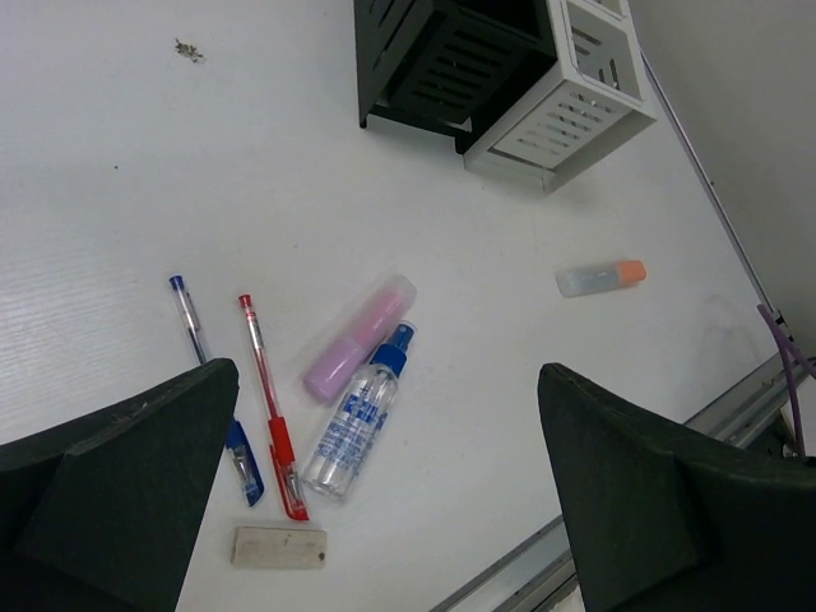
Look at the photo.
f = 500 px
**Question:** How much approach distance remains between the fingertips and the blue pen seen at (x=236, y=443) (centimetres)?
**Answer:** approximately 4.6 cm

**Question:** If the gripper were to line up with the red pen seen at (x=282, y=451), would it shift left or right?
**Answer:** left

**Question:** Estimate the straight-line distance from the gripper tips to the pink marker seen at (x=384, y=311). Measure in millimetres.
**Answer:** approximately 215 mm

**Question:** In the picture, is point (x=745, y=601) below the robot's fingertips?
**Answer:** yes

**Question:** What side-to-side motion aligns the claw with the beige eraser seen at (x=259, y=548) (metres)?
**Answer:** 0.076 m left

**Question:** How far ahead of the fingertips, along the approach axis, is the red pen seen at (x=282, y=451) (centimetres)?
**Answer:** approximately 4.7 cm

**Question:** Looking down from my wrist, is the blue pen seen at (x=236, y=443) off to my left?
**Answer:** yes

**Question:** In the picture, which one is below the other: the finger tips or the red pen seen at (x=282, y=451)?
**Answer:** the red pen seen at (x=282, y=451)

